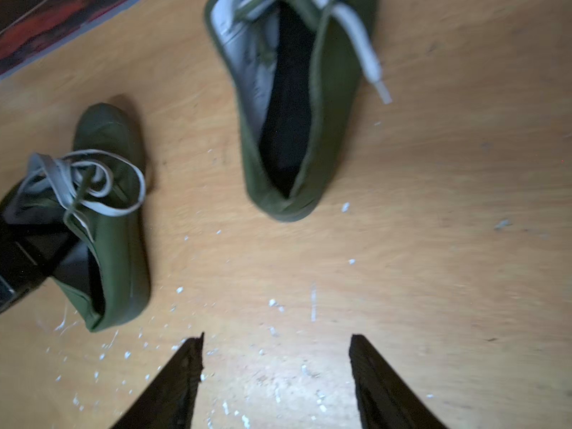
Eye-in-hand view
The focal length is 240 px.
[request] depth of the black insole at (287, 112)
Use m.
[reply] About 0.220m
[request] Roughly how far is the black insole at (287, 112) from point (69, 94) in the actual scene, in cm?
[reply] About 42.0cm
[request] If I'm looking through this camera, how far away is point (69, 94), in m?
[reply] About 0.382m
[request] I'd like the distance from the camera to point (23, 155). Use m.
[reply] About 0.415m
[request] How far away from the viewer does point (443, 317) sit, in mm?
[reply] About 193mm
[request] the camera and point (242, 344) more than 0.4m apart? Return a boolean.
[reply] False
